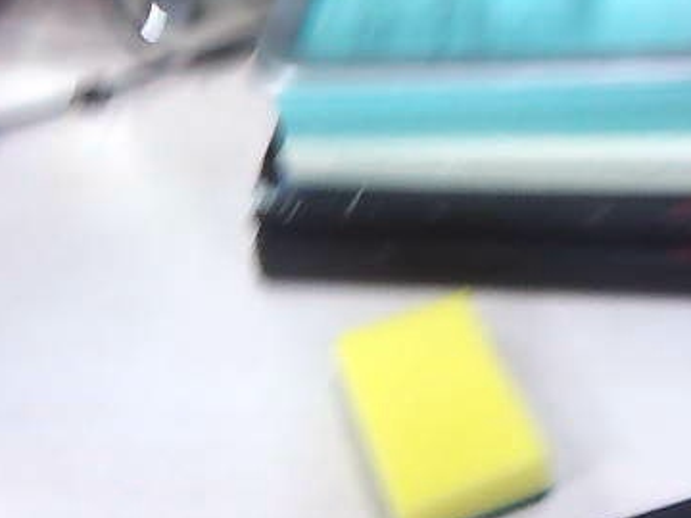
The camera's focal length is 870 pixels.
The camera depth at the sponge is 366mm.
The breadth of the sponge is about 70mm.
Based on the photo, the length of the sponge is estimated at 101mm.
